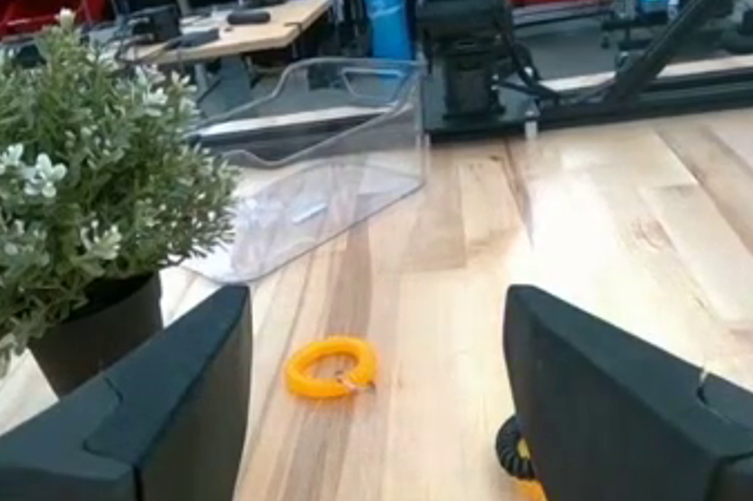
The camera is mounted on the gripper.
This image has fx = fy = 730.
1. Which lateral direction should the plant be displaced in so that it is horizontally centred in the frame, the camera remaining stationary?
right
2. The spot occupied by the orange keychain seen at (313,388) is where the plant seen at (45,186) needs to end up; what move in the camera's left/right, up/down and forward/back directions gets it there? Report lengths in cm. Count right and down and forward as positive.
(11.7, 11.4, 10.0)
